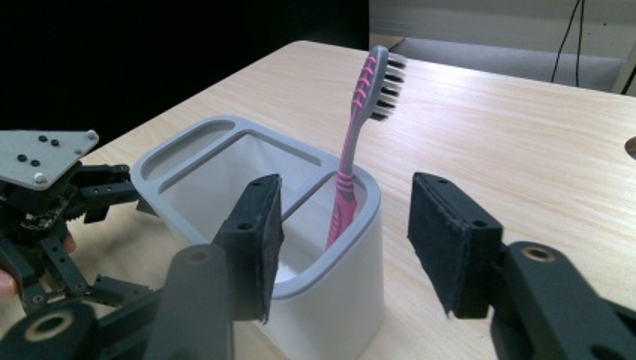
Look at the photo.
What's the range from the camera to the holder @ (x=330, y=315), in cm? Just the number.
15
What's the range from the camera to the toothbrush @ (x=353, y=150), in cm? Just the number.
15
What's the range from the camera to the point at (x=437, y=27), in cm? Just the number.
147
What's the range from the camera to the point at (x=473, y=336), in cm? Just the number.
20
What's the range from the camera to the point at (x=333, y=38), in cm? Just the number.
122
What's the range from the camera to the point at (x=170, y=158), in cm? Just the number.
22
